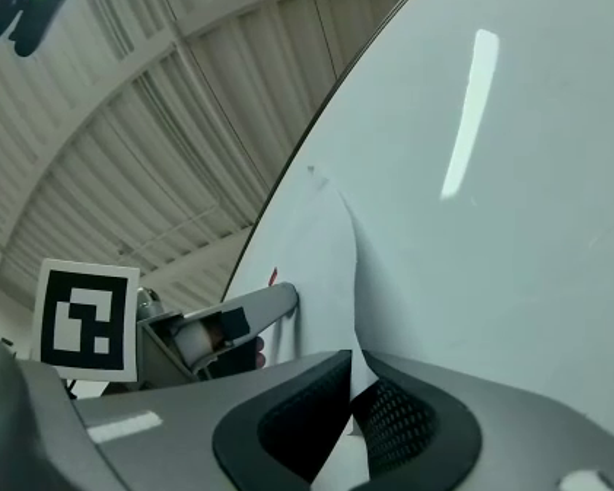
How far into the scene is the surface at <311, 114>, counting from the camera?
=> 1.36 metres
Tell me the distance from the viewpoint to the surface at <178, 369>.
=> 0.12 metres
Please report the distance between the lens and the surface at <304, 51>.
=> 1.06 metres
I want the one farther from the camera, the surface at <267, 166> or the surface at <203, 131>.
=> the surface at <267, 166>
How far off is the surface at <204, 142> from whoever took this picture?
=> 1.41 metres
